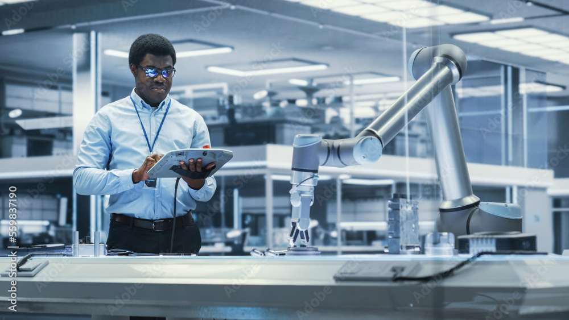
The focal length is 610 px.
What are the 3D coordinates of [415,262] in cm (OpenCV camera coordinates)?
(23, 18, 106)

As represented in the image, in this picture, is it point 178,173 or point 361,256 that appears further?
point 178,173

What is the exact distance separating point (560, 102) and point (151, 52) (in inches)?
84.3

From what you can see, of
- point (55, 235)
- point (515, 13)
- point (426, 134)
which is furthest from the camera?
point (55, 235)

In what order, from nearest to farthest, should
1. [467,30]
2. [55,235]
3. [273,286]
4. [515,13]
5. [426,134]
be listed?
1. [273,286]
2. [426,134]
3. [467,30]
4. [515,13]
5. [55,235]

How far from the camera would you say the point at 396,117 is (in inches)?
46.7

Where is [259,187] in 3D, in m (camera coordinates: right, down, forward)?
(-0.28, 0.32, 6.98)

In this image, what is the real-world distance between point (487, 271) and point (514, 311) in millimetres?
77

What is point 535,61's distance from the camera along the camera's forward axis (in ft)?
9.01

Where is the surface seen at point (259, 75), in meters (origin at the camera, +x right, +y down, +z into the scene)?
(-0.38, -1.27, 9.15)

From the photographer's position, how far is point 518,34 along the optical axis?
10.3 feet

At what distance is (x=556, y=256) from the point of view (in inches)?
43.9

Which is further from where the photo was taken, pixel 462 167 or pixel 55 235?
pixel 55 235

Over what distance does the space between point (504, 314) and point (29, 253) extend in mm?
1095

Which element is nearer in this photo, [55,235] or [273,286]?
[273,286]

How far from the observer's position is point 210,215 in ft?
23.6

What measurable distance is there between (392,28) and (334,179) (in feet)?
6.80

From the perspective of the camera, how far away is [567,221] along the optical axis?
558 centimetres

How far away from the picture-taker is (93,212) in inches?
275

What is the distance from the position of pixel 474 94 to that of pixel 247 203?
423 centimetres

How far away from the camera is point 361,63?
9406 millimetres

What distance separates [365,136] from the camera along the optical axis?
1164 millimetres

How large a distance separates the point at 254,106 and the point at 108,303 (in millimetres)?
6170
